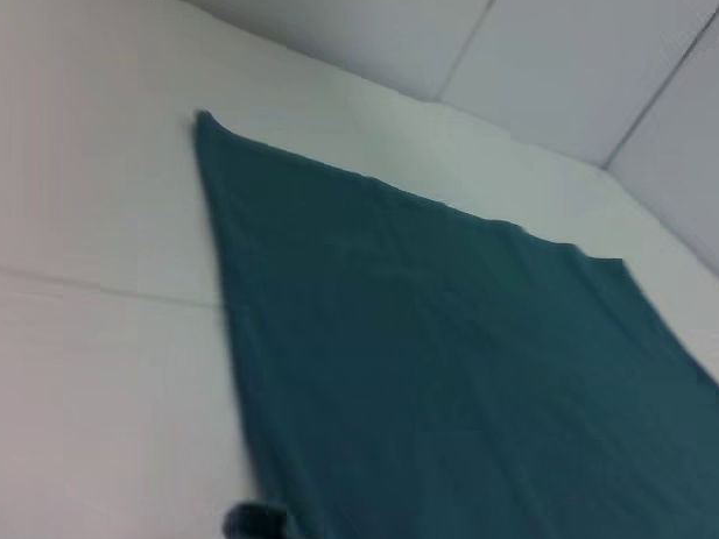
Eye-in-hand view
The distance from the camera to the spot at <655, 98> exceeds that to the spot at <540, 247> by 44 cm.
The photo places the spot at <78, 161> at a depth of 47 cm.
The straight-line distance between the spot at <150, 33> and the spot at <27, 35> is 16 cm.
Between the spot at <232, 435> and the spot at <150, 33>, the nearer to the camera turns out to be the spot at <232, 435>.
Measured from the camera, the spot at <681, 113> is 116 cm away.
